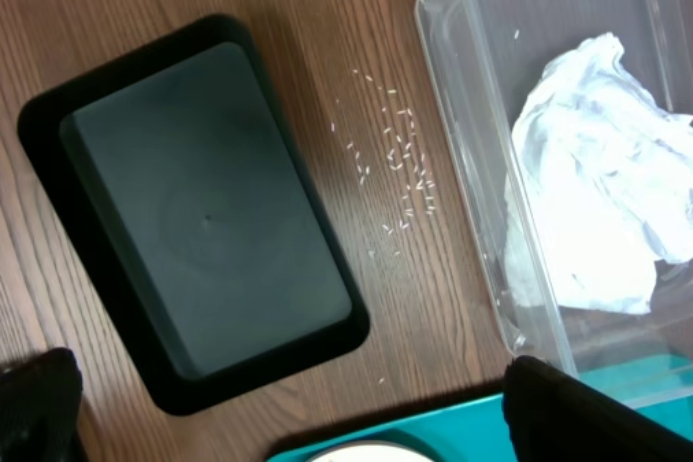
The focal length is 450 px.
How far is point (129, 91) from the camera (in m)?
0.36
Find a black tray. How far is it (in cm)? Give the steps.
Position in the image: (166, 161)
Edge pixels: (121, 58), (270, 382)
Size in the image = √((270 - 121)² + (382 - 58)²) = 357 px
Real size ≈ 28.6 cm
Distance from the camera = focal length × real size / size in the image = 450 × 28.6 / 357 = 36.1 cm
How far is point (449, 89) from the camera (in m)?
0.35
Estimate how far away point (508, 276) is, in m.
0.36
